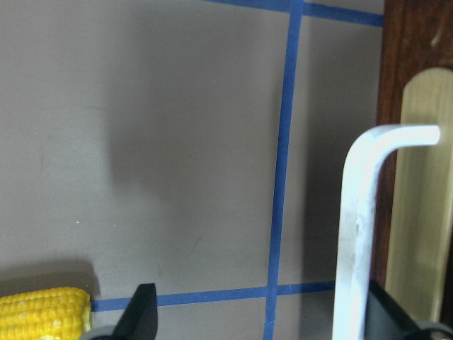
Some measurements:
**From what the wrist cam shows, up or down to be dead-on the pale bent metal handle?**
Up.

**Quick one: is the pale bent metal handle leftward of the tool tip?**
No.

